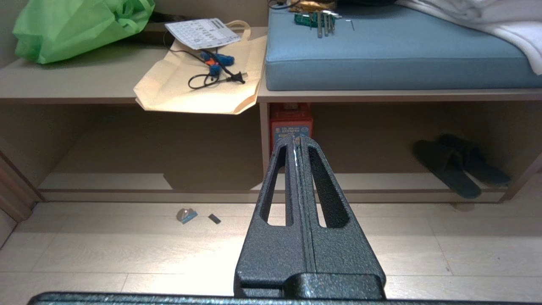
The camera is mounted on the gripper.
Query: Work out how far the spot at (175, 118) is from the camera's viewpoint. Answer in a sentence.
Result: The spot at (175, 118) lies at roughly 117.9 cm from the camera.
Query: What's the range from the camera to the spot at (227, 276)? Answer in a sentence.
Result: The spot at (227, 276) sits 78.2 cm from the camera.
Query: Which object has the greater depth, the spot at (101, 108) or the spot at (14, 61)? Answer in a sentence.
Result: Checking the spot at (101, 108) against the spot at (14, 61), the farther from the camera turns out to be the spot at (101, 108).
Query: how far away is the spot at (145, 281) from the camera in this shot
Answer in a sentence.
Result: The distance between the camera and the spot at (145, 281) comes out to 77.6 cm.
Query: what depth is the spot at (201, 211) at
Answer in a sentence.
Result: The spot at (201, 211) is at a depth of 94.9 cm.
